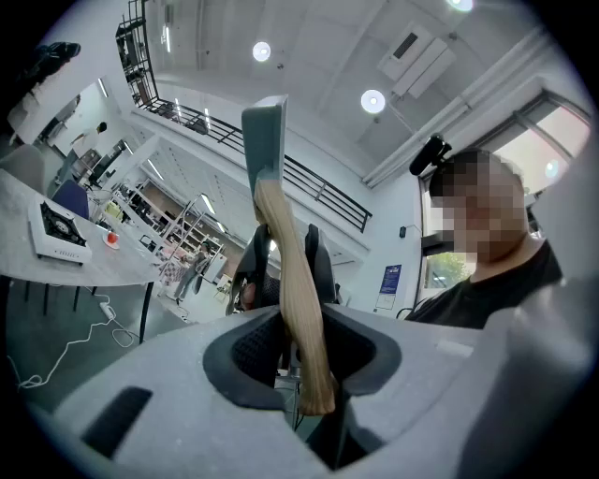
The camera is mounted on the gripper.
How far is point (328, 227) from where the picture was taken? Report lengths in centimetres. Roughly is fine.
259 centimetres
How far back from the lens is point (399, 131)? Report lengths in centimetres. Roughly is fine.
255 centimetres
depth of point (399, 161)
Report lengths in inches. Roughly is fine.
102 inches
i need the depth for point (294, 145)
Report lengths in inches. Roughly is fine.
131 inches
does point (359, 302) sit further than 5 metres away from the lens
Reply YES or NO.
NO
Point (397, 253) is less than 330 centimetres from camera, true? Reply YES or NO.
YES
